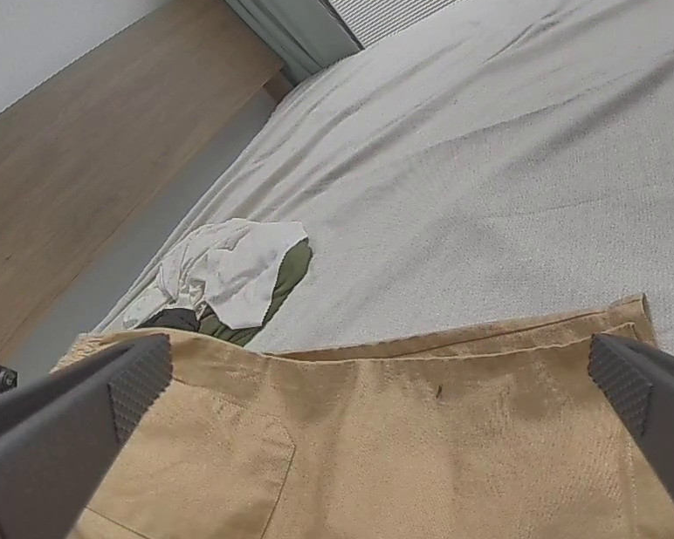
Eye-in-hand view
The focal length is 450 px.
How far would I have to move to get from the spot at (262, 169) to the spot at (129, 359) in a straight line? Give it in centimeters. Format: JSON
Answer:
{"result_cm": 90.2}
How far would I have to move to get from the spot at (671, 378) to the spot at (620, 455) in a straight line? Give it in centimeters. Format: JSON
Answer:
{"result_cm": 16.1}
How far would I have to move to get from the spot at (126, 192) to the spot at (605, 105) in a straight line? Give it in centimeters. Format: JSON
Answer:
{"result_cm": 104.0}
